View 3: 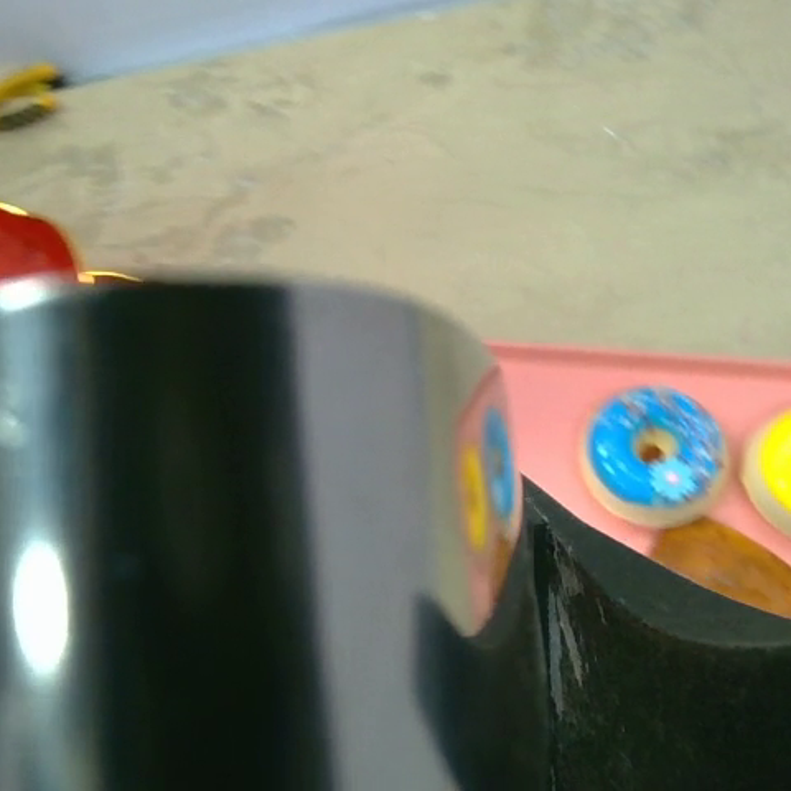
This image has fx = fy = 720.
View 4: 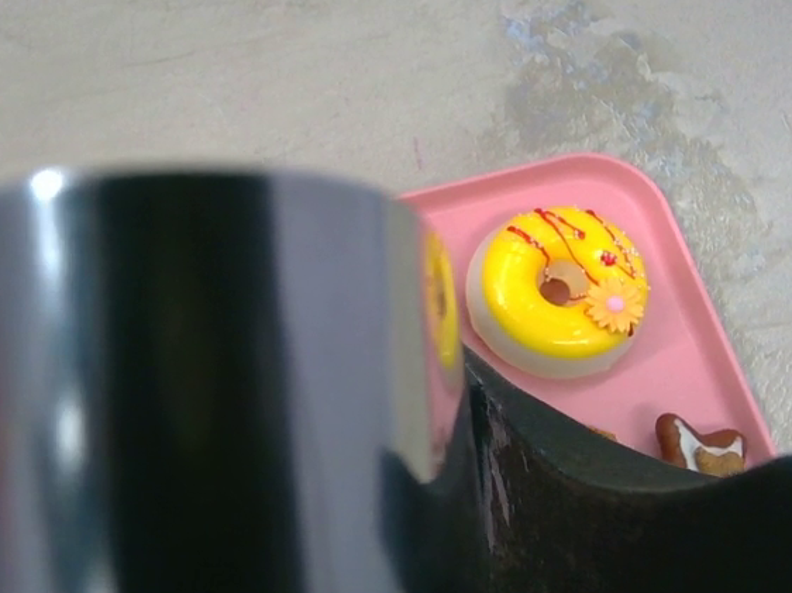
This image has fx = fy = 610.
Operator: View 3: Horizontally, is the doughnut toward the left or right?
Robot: right
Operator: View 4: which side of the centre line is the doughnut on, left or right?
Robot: right
